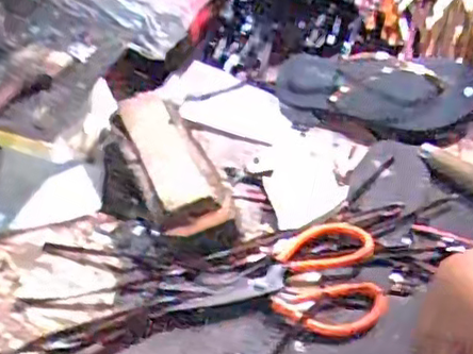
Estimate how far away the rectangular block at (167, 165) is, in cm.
77.1
